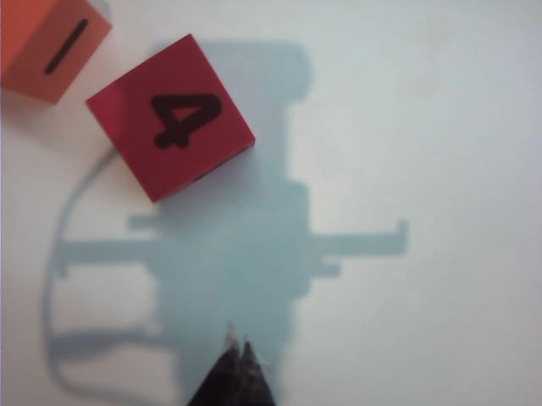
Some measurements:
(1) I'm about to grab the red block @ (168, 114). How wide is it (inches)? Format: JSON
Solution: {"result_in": 2.0}
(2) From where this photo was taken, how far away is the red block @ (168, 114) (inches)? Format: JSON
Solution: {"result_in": 6.2}
